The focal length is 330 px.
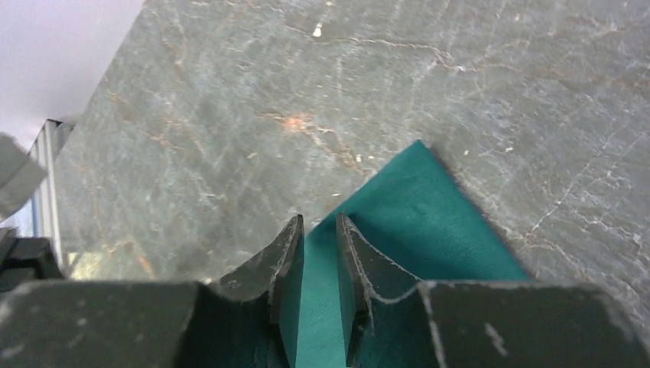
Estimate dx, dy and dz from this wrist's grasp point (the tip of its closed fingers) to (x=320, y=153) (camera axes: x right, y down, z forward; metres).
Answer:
(0.000, -0.034, 0.032)

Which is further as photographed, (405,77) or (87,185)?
(87,185)

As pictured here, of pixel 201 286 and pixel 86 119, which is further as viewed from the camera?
pixel 86 119

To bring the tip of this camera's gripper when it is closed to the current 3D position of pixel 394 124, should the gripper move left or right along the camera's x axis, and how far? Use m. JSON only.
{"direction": "right", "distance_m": 0.035}

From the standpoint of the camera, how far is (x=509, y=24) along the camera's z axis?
134mm

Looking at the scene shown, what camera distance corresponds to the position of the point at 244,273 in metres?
0.083

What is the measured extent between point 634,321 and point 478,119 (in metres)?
0.083

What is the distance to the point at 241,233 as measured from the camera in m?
0.208

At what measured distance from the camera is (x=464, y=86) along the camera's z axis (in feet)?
0.463

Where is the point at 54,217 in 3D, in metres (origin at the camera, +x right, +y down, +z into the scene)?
(-0.335, 0.040, 0.408)

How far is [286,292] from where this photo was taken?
3.04 inches

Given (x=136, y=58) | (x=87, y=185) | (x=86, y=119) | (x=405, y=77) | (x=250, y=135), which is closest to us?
(x=405, y=77)

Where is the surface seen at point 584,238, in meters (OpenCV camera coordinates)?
(0.088, 0.018, 0.111)

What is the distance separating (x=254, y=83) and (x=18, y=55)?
1.212 ft

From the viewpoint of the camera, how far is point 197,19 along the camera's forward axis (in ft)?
0.917

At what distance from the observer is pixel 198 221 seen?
0.236m

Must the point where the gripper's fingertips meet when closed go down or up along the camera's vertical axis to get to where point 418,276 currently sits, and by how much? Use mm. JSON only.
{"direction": "down", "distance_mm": 21}

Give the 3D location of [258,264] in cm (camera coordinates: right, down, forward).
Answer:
(-1.8, 2.2, 9.0)

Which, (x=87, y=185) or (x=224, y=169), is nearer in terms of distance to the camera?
(x=224, y=169)

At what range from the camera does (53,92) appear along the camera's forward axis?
1.469 ft

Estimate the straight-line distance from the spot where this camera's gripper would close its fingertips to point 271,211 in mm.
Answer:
54

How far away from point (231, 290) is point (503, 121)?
4.69 inches

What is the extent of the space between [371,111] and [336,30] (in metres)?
0.058

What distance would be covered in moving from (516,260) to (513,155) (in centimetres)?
4.0

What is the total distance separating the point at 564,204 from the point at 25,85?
580 mm

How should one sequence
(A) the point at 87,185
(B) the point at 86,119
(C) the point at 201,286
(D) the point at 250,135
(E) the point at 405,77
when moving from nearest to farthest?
(C) the point at 201,286
(E) the point at 405,77
(D) the point at 250,135
(A) the point at 87,185
(B) the point at 86,119

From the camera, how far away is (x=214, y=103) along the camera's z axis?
246 mm
